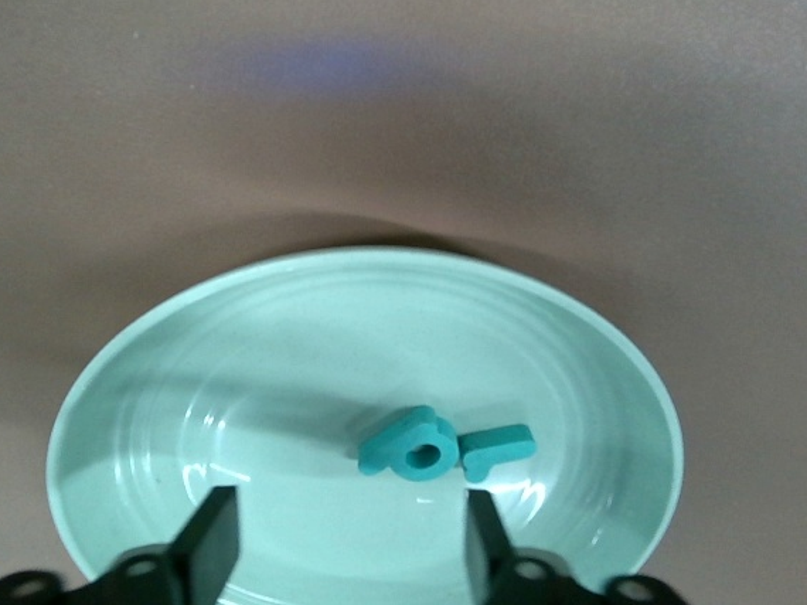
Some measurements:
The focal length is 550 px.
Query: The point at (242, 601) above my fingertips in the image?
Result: no
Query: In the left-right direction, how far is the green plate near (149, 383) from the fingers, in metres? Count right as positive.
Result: -0.061
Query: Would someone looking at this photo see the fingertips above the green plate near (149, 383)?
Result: no
